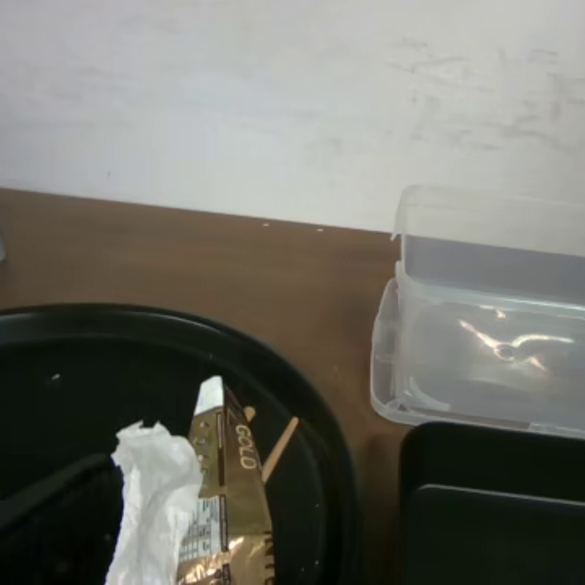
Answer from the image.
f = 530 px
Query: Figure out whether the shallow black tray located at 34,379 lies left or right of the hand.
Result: That's left.
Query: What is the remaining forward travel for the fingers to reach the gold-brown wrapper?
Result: Approx. 3 inches.
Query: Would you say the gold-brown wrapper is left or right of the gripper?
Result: That's left.
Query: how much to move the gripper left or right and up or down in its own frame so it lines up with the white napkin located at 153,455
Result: The gripper should go 4 inches to the left and 3 inches down.
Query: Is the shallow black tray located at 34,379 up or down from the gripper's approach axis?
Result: Move down.
